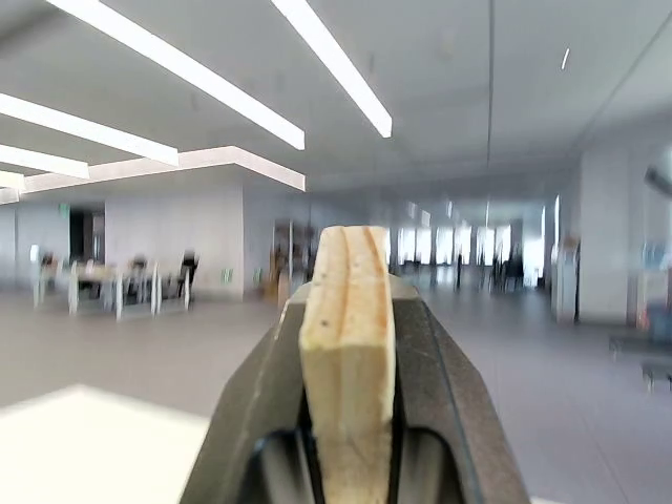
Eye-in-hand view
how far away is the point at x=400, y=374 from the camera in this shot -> Along the camera's viewing axis, the point at x=400, y=374 is 6.1 centimeters out.
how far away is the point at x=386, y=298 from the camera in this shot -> Along the camera's viewing axis, the point at x=386, y=298 is 6.4 centimeters out.
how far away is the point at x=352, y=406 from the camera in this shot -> Along the camera's viewing axis, the point at x=352, y=406 is 5.8 centimeters out.
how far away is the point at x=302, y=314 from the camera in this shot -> Along the camera's viewing axis, the point at x=302, y=314 is 7.2 centimeters out.
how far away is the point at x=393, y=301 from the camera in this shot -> Along the camera's viewing axis, the point at x=393, y=301 is 7.6 centimeters out.
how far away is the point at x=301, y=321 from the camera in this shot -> Along the camera's viewing axis, the point at x=301, y=321 is 7.1 centimeters out.
